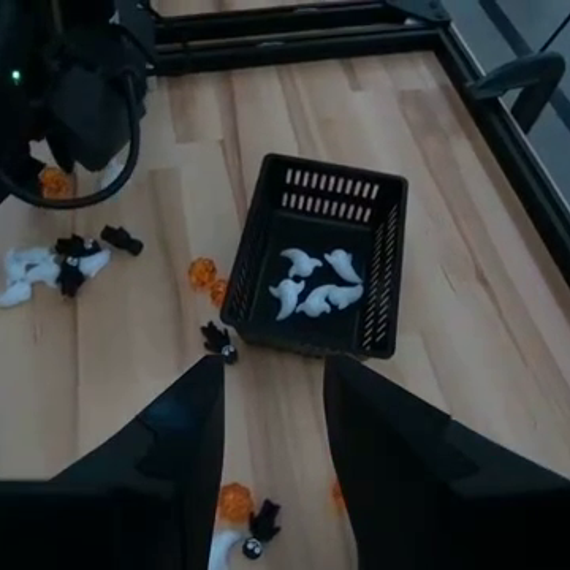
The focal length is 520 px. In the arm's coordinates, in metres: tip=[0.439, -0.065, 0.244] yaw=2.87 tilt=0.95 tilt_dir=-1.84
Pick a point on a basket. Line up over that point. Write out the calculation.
Basket: pixel (328, 206)
Going straight down, the gripper lands at: (241, 543)
Offset right in the picture ≈ 0.076 m
Offset up in the picture ≈ 0.250 m
Picture right, in the arm's axes = (cos(yaw), sin(yaw)) = (cos(2.87), sin(2.87)) = (-0.963, 0.268)
Picture up, in the arm's axes = (-sin(yaw), cos(yaw)) = (-0.268, -0.963)
Move = offset right * picture right + offset up * picture up = 0.076 * (-0.963, 0.268) + 0.250 * (-0.268, -0.963) = (-0.140, -0.220) m
New position = tip + move = (0.439, -0.065) + (-0.140, -0.220) = (0.299, -0.285) m
Length of the move = sqrt((-0.140)^2 + (-0.220)^2) = 0.261 m
Already lined up (within 0.02 m)? 0.261 >= 0.02, so no
